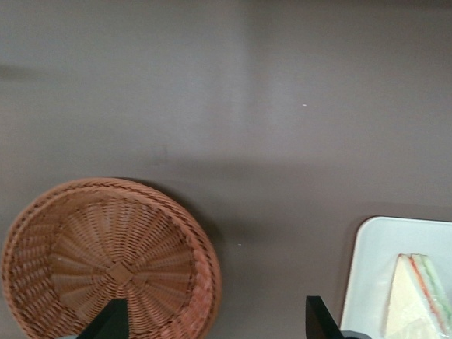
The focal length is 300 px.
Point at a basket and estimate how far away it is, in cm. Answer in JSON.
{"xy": [96, 241], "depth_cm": 44.1}
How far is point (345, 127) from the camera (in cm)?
42.7
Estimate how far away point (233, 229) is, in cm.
45.4
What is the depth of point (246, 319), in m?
0.483
